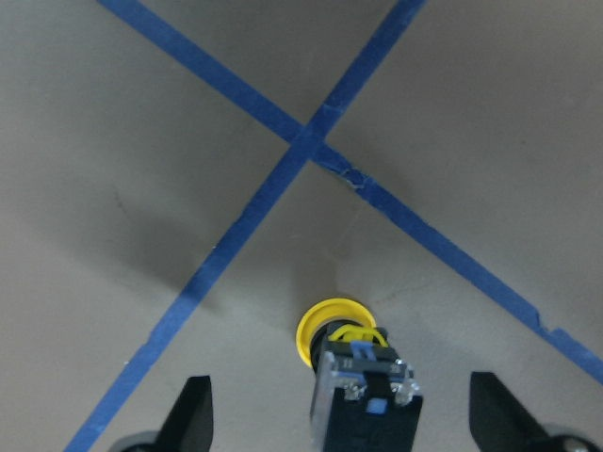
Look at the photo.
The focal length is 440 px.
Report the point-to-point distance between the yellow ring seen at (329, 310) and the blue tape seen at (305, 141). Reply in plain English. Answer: Straight line: 3 inches.
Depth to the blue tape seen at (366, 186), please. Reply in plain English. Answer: It's about 8 inches away.
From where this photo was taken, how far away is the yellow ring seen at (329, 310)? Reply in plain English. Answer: Estimated at 8 inches.
